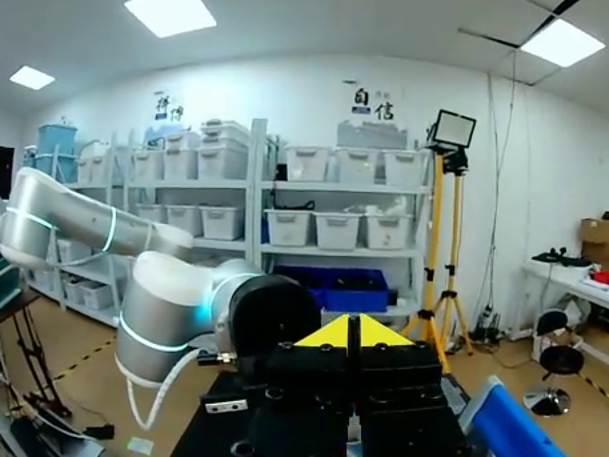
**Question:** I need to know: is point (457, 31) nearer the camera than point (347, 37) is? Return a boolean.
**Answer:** true

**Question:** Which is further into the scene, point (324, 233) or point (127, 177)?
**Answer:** Point (127, 177) is farther.

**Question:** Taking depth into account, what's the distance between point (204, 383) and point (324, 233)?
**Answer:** Approximately 1.37 m.

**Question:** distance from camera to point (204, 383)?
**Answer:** Somewhere near 1.69 m.

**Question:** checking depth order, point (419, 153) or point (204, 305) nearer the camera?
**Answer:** It looks like point (204, 305) is nearer.

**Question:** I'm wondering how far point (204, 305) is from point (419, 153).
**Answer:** Straight line: 1.70 m.

